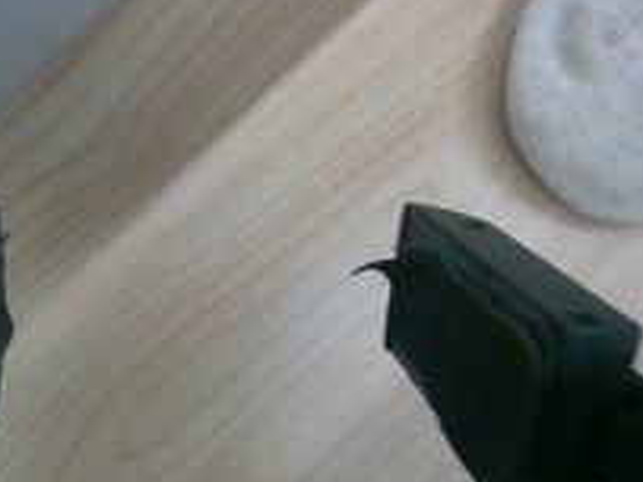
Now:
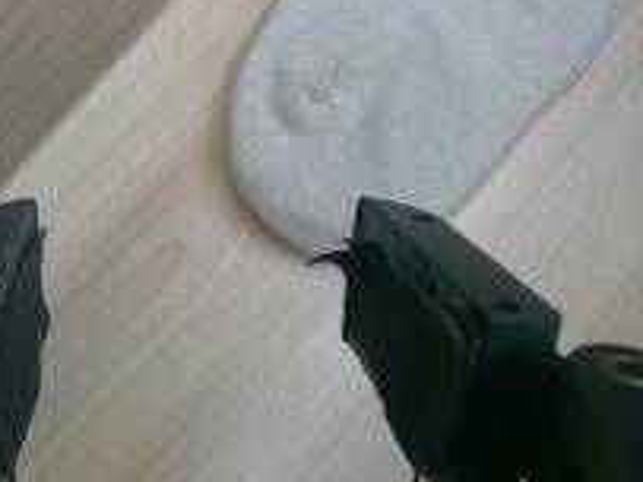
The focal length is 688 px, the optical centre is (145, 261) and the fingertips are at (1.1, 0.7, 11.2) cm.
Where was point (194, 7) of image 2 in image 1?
out of view
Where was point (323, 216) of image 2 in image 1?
[609, 169]
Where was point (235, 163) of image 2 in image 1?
[513, 103]
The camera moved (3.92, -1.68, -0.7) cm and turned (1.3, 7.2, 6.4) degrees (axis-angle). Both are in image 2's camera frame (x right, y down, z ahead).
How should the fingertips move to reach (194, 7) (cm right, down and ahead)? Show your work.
In image 1: out of view, so can't triangulate
Estimated depth ≈ 19.7 cm
Right of the camera = (x - centre x) * depth / focal length = (194 - 145) * 19.7 / 688 = 1.4 cm
Down from the camera = (y - centre y) * depth / focal length = (7 - 261) * 19.7 / 688 = -7.3 cm
Offset = (right, down, depth) - fingertips = (1.4, -7.3, 19.7) - (1.1, 0.7, 11.2) = (0.3, -8.0, 8.5) cm
Between the fingers? no
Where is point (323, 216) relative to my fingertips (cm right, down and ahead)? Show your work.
In image 1: (609, 169)
Lens distortion: small
Without the rotation = (609, 169) rotated by (-1.3, -7.2, -6.4) degrees = (480, 148)
Parallax in x = 480 - 323 = 157 px
Pixels from centre = 480 - 145 = 335 px
Depth = (focal length * move right - pixels from centre * move ahead) / parallax = (688 * 3.92 - 335 * (-0.7)) / 157 = (2696.96 - (-234.5)) / 157 = 2931.46 / 157 = 18.7 cm
Right of the camera = (x - centre x) * depth / focal length = (323 - 145) * 18.7 / 688 = 4.8 cm
Down from the camera = (y - centre y) * depth / focal length = (216 - 261) * 18.7 / 688 = -1.2 cm
Offset = (right, down, depth) - fingertips = (4.8, -1.2, 18.7) - (1.1, 0.7, 11.2) = (3.7, -1.9, 7.5) cm
Between the fingers? no
